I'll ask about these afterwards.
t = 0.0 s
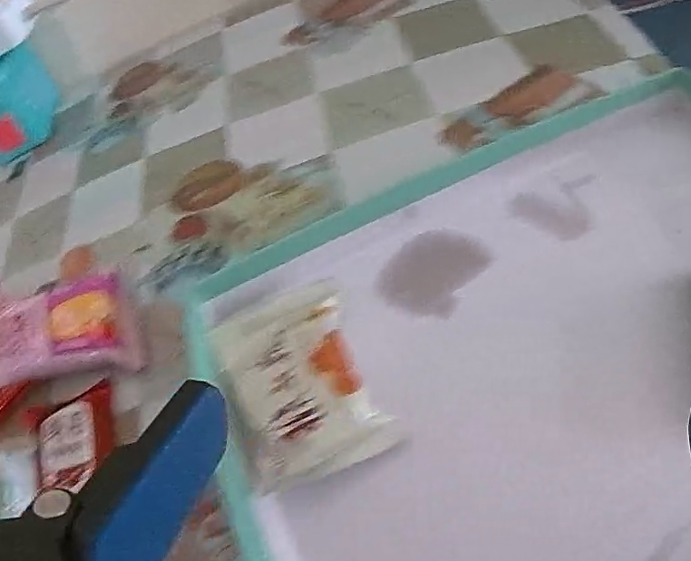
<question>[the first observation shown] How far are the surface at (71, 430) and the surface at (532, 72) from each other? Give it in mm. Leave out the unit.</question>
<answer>328</answer>
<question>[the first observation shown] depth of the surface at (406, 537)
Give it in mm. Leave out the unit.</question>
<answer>203</answer>
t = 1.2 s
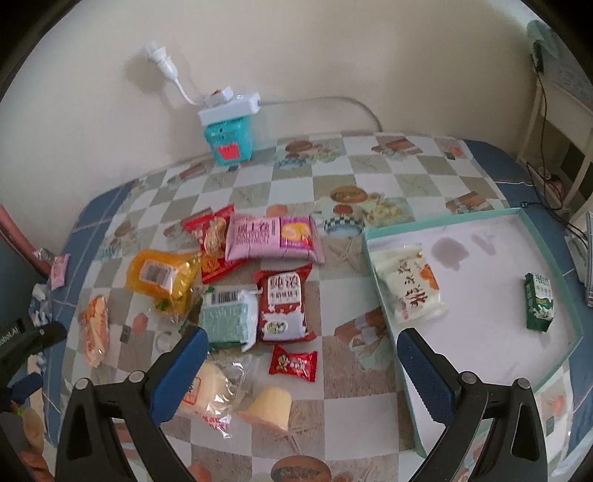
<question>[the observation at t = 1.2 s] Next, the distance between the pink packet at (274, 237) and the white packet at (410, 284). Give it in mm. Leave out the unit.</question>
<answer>142</answer>
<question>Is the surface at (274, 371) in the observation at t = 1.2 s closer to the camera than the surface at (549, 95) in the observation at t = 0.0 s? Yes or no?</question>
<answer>yes</answer>
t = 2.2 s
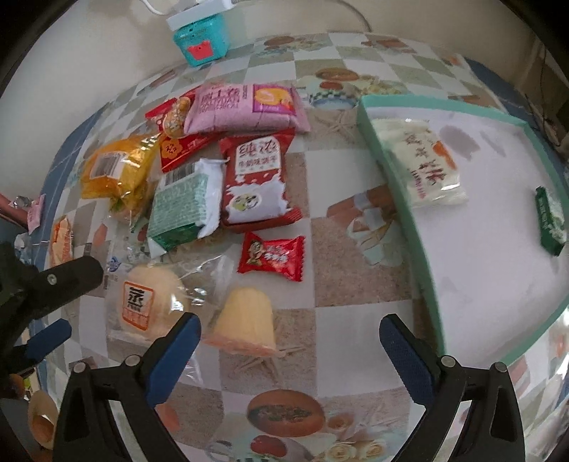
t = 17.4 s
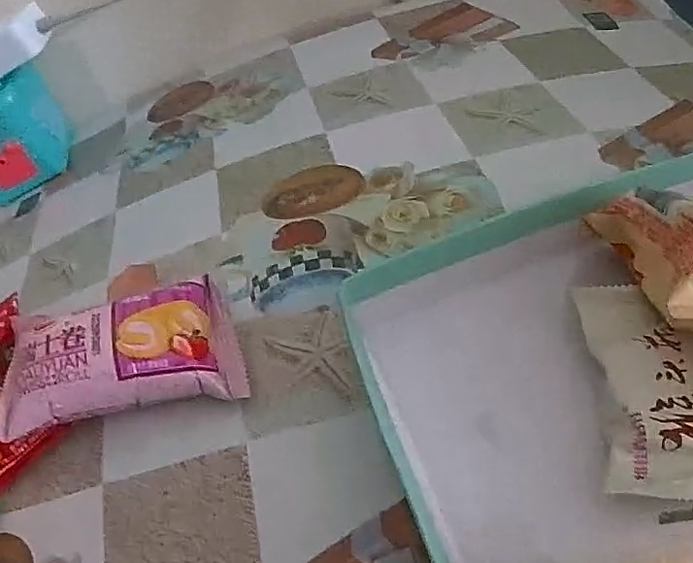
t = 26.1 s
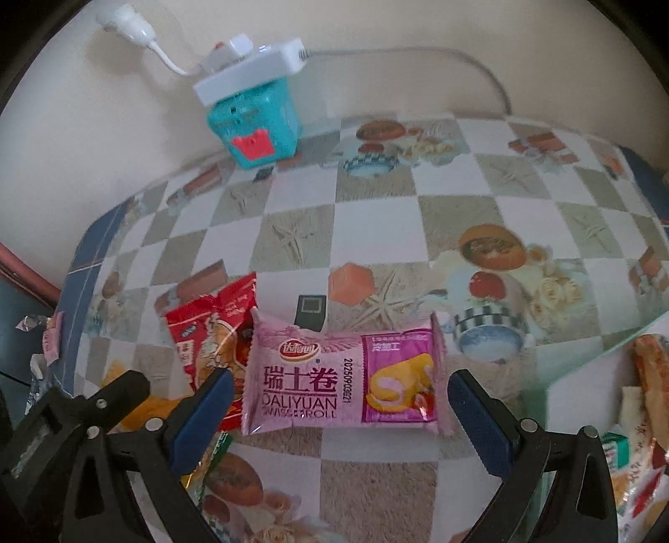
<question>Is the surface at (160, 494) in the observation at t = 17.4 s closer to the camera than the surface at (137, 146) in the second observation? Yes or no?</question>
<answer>yes</answer>
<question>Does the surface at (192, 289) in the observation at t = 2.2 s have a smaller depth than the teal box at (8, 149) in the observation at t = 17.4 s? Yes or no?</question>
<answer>yes</answer>
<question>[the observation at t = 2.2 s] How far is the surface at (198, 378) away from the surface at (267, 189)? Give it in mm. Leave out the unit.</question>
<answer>140</answer>
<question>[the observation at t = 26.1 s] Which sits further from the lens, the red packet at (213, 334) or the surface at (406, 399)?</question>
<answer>red packet at (213, 334)</answer>
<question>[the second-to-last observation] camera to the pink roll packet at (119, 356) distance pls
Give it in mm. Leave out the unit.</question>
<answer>216</answer>
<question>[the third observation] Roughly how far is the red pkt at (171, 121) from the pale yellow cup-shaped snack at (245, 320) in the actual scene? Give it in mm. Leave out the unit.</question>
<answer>182</answer>
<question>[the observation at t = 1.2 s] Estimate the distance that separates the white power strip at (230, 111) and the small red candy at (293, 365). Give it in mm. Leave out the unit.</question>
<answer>389</answer>
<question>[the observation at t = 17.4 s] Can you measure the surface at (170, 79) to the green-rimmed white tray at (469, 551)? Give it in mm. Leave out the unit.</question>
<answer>410</answer>
